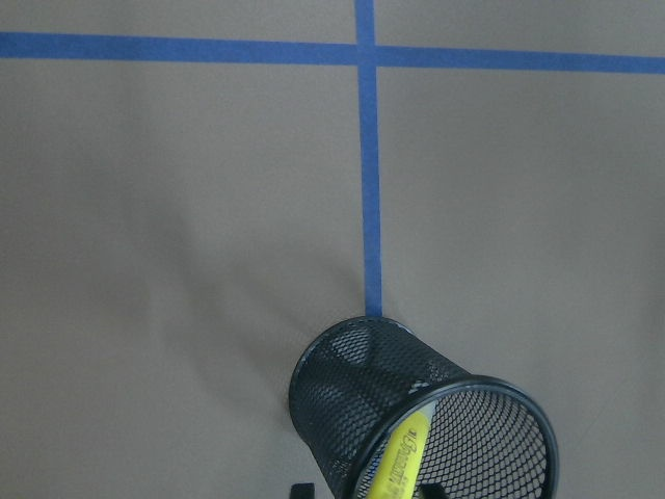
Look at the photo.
The surface at column 395, row 357 and the surface at column 248, row 253: distance? Report lengths in cm. A rough figure will do. Answer: About 9 centimeters.
Has the surface at column 248, row 253 got more than 30 centimeters of space between it and the camera? Answer: Nope.
Of the surface at column 46, row 26 and the surface at column 136, row 377, which one is farther from the camera? Answer: I think the surface at column 136, row 377.
Say the depth of the surface at column 395, row 357. Report lengths in cm. A rough figure will do. Answer: That's 22 centimeters.
distance from camera to the surface at column 278, row 75? Report lengths in cm. A rough figure will do. Answer: I'd say 23 centimeters.
Which sits further from the lens, the surface at column 652, row 416 or the surface at column 260, row 422? Answer: I think the surface at column 652, row 416.
